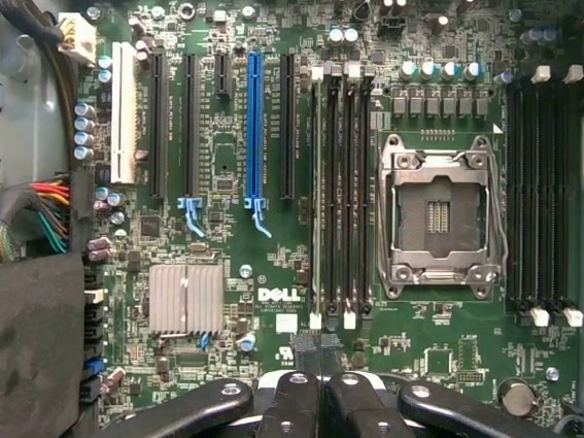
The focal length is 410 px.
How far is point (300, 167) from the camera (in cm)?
25.8
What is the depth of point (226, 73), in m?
0.25
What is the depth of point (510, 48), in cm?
25.7
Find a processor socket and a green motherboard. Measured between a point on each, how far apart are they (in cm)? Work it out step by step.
Processor socket: pixel (440, 213), depth ≈ 25.5 cm
Green motherboard: pixel (275, 300), depth ≈ 25.7 cm
Gap in the image plane ≈ 11.7 cm
Depth gap = 25.7 - 25.5 = 0.2 cm
Distance = sqrt(gap in the image plane^2 + depth gap^2) = sqrt(11.7^2 + 0.2^2) = 11.7 cm
